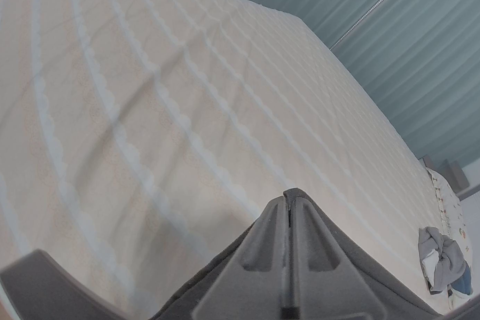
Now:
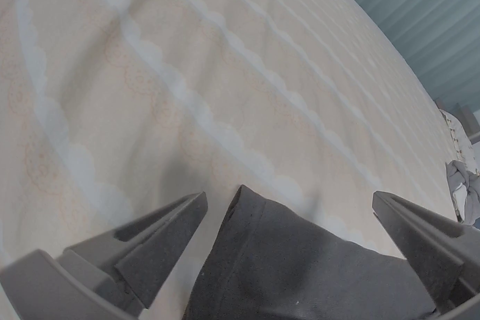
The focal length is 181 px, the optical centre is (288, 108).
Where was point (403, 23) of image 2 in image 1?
[391, 84]
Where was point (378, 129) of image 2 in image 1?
[325, 210]
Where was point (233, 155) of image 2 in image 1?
[179, 232]
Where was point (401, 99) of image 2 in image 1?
[368, 171]
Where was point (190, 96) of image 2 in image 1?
[156, 190]
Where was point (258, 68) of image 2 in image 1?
[210, 165]
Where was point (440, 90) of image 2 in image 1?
[428, 146]
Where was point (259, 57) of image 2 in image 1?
[213, 156]
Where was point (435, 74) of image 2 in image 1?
[423, 131]
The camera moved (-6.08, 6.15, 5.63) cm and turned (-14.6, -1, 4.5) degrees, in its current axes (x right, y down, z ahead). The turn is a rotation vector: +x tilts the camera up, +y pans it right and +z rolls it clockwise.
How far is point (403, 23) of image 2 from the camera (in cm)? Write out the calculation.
In image 1: (391, 84)
Lens distortion: too large to triangulate
Depth: about 118.2 cm
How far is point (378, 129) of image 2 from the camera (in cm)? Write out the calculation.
In image 1: (325, 210)
Lens distortion: too large to triangulate
Depth: about 26.4 cm
